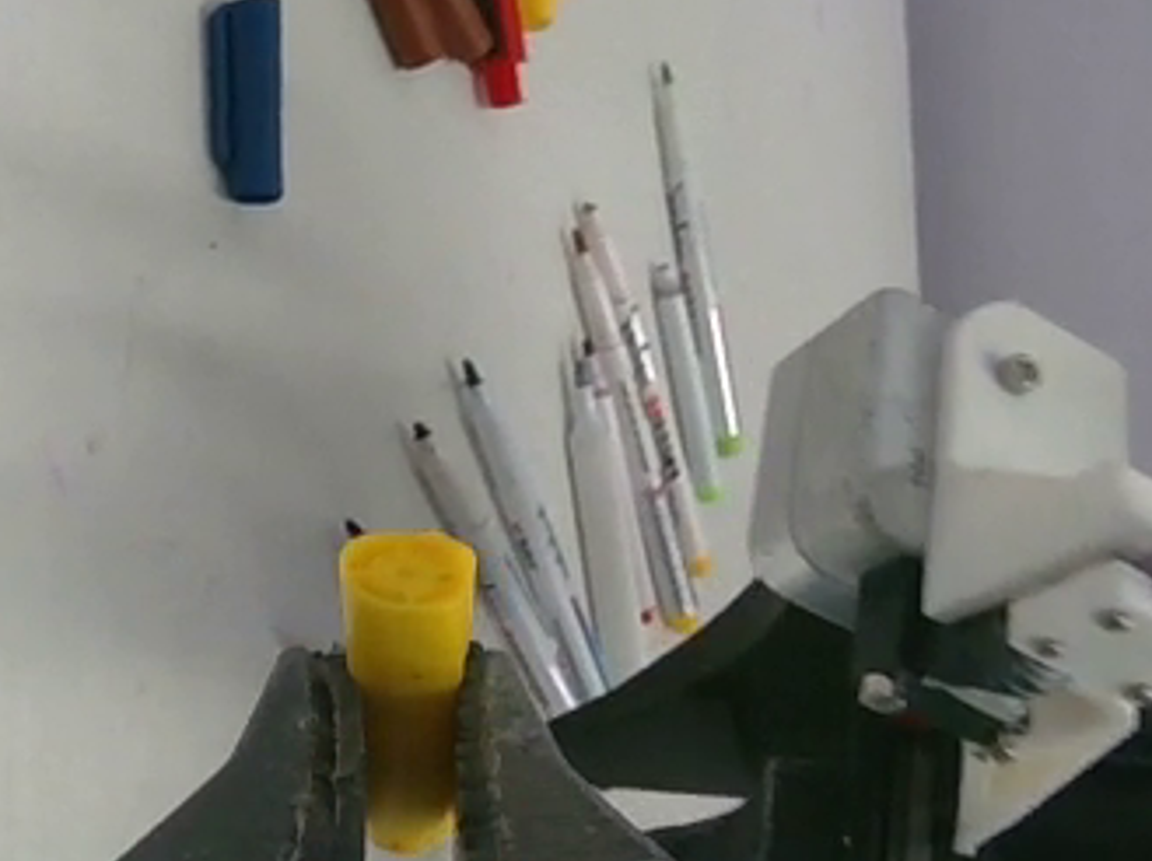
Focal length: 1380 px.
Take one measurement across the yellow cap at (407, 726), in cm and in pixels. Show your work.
Physical size: about 3.3 cm
Endpoints: (407, 537), (407, 852)
Size in the image = 852 - 537 = 315 px
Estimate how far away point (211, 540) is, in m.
0.266
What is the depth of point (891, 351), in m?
0.184
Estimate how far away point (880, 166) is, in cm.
70.5
